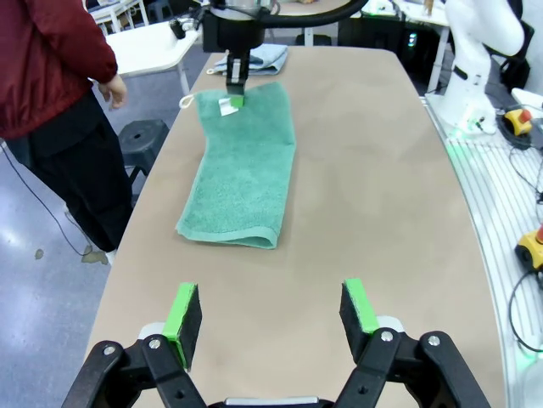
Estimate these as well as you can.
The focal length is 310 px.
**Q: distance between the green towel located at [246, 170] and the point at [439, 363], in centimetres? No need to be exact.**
approx. 50 cm

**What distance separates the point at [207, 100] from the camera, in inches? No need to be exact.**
approx. 21 in

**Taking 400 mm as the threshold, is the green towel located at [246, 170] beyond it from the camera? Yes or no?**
yes

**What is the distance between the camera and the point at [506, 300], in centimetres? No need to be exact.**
approx. 49 cm

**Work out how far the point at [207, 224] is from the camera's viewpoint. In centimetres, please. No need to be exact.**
approx. 49 cm

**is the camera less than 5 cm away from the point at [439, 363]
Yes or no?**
no

